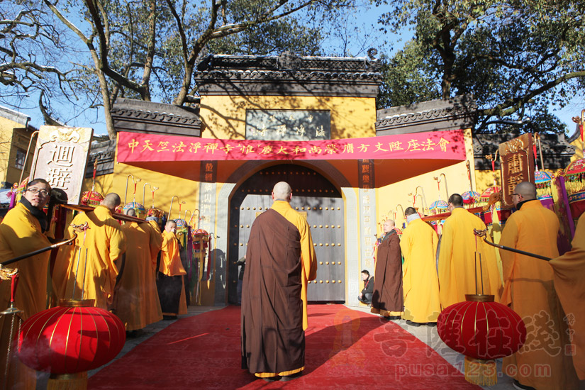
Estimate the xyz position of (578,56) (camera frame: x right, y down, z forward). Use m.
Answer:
(5.81, -2.82, 7.97)

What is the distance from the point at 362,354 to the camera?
366 centimetres

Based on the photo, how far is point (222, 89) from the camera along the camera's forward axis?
26.7 ft

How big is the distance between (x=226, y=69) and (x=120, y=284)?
5.09 metres

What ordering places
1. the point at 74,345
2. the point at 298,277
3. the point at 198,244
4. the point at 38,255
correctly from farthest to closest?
the point at 198,244, the point at 298,277, the point at 38,255, the point at 74,345

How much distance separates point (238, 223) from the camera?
7980 millimetres

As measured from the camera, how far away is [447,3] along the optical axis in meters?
7.91

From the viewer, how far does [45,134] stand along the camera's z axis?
4.05 metres

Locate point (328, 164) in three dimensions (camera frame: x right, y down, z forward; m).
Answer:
(0.74, -0.62, 8.03)

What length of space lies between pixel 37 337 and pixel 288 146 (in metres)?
5.47

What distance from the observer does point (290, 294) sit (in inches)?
125

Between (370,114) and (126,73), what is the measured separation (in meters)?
8.63

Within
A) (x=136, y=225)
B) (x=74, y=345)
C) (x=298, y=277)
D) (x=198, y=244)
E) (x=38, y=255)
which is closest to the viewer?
(x=74, y=345)

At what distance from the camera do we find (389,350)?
3.80m

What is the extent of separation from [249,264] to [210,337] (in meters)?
1.62

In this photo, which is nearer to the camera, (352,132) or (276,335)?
(276,335)

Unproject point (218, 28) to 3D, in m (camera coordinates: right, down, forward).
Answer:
(-1.61, -3.63, 8.57)

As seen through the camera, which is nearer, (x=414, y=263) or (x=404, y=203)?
(x=414, y=263)

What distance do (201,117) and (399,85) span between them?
29.1ft

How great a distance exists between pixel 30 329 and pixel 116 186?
5725 mm

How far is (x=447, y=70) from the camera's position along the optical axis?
34.9ft

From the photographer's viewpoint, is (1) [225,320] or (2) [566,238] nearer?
(2) [566,238]

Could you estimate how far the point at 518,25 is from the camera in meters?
10.2
